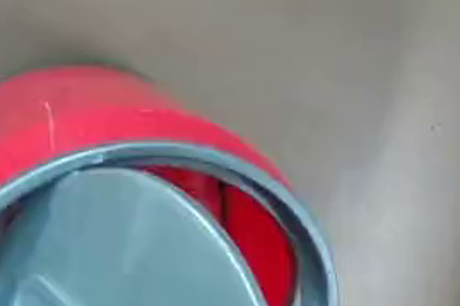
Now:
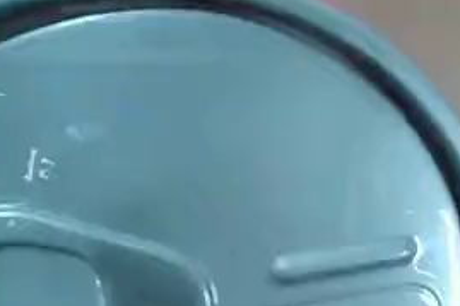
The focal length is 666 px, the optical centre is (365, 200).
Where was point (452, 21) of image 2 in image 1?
[320, 118]
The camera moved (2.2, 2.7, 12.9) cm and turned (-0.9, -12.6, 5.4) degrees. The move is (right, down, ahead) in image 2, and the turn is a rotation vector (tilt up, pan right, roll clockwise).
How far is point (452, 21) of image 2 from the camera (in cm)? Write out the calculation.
In image 1: (320, 118)
Lens distortion: small
Corrected for the turn = (320, 118) rotated by (0.9, 12.6, -5.4) degrees = (459, 104)
Shift in y = 104 - 21 = 83 px
Pixels from centre = 104 - 200 = -96 px
Depth = (focal length * move down - pixels from centre * move ahead) / shift = (666 * 2.7 - (-96) * 12.9) / 83 = (1798.2 - (-1238.4)) / 83 = 3036.6 / 83 = 36.6 cm
